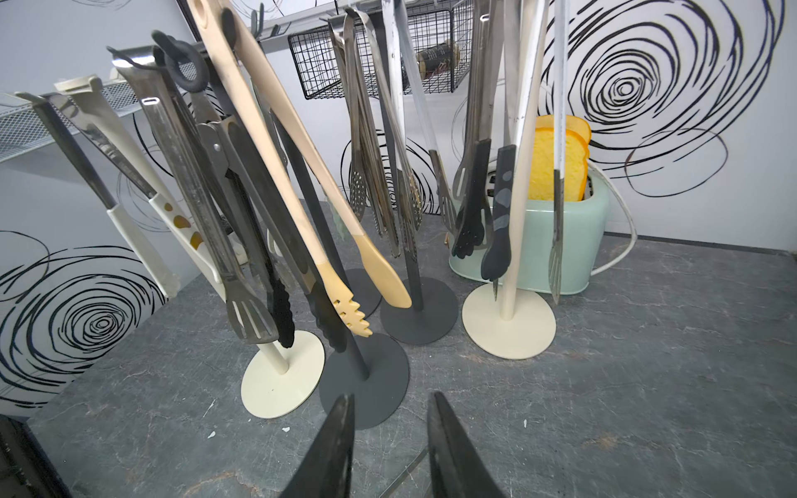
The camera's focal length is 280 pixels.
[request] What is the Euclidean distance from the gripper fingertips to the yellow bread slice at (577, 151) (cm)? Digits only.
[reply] 40
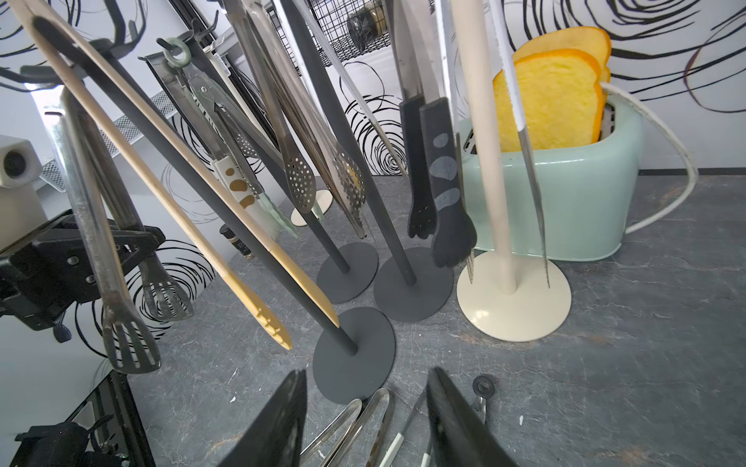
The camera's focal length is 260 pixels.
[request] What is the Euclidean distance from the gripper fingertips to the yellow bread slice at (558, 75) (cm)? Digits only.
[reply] 32
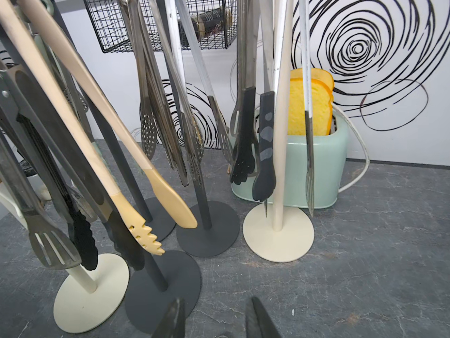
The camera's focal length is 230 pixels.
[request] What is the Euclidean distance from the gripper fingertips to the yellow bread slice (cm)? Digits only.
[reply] 42
